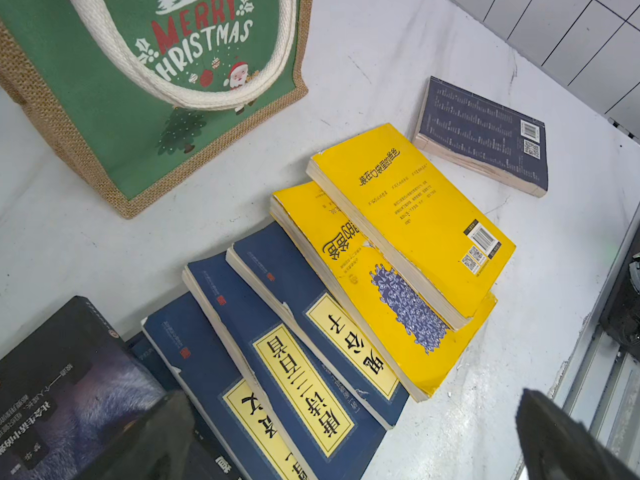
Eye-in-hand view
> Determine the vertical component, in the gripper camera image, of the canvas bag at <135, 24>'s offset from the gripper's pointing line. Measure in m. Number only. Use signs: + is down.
-0.093
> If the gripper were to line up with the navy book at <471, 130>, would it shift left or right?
right
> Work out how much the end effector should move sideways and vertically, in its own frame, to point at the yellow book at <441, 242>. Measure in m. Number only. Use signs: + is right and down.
[0.094, 0.086]
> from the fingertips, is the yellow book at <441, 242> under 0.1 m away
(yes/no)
No.
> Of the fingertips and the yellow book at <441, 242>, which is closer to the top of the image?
The yellow book at <441, 242>.
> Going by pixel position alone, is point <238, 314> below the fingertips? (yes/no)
No.
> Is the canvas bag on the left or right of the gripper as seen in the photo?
left
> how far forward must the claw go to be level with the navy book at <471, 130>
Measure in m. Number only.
0.388
